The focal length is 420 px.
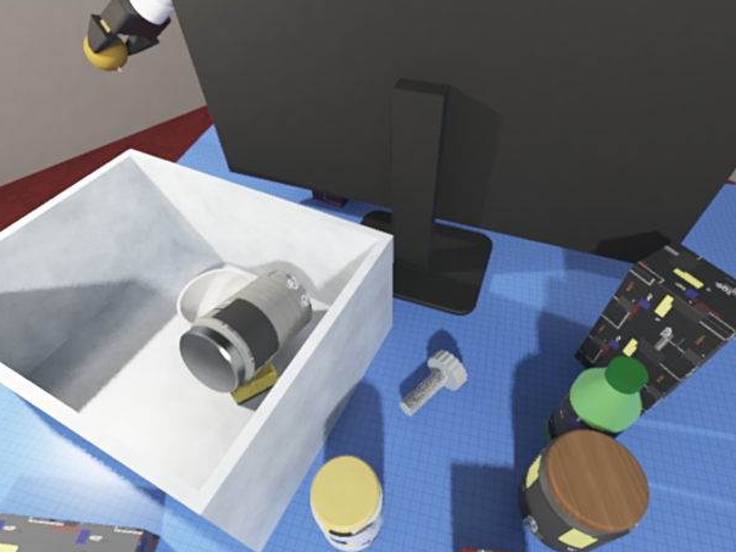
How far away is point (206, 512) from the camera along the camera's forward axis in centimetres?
29.0

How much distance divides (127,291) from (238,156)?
0.26 meters

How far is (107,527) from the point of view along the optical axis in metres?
0.40

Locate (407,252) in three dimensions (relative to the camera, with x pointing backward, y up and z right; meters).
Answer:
(-0.612, 0.034, 0.058)

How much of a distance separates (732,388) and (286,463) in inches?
20.85

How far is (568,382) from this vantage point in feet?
1.69

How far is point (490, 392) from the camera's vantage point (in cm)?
51.0

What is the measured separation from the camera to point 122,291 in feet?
2.09

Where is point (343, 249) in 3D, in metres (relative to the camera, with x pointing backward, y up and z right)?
(-0.495, 0.031, -0.029)

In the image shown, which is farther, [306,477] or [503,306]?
[503,306]

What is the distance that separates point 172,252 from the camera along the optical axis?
2.259 feet

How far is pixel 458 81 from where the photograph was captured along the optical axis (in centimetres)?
43.6

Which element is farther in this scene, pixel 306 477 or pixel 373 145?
pixel 373 145

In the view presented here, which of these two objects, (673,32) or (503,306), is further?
(503,306)

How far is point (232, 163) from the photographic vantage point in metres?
0.66

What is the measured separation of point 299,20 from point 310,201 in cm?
34.3

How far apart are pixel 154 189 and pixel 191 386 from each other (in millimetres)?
289
